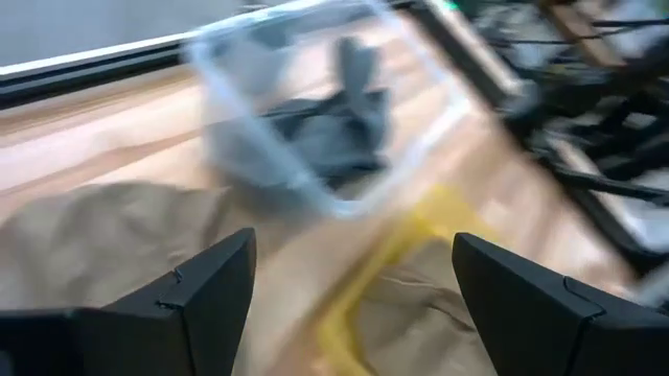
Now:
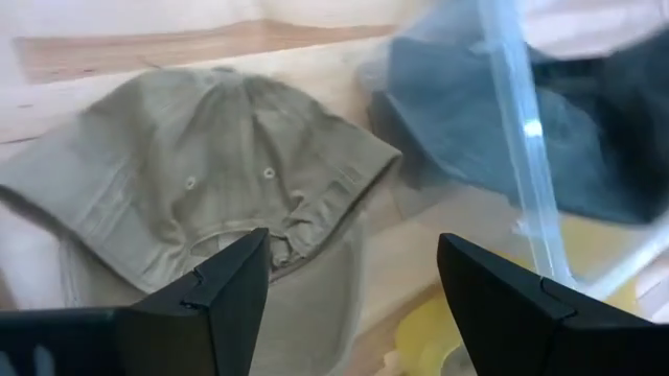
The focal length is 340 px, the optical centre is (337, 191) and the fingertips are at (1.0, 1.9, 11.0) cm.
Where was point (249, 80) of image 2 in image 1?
[106, 189]
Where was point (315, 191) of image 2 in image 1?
[190, 249]
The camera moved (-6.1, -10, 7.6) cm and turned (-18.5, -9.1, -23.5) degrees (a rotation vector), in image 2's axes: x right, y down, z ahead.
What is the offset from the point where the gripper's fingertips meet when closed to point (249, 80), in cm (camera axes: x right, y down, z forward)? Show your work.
In image 1: (106, 189)
Lens distortion: small
Corrected for the turn = (106, 189) rotated by (18.5, 9.1, 23.5) degrees = (201, -1)
Shift in y = -1 - 80 = -81 px
Pixels from centre = -1 - 191 = -192 px
Depth = (focal length * move down - pixels from centre * move ahead) / shift = (340 * (-10) - (-192) * 7.6) / (-81) = (-3400 - (-1459.2)) / (-81) = -1940.8 / (-81) = 24.0 cm
Right of the camera = (x - centre x) * depth / focal length = (249 - 337) * 24.0 / 340 = -6.2 cm
Down from the camera = (y - centre y) * depth / focal length = (80 - 191) * 24.0 / 340 = -7.8 cm
Offset = (right, down, depth) - fingertips = (-6.2, -7.8, 24.0) - (1.0, 1.9, 11.0) = (-7.2, -9.7, 13.0) cm
Would the fingertips close on that exact spot? no
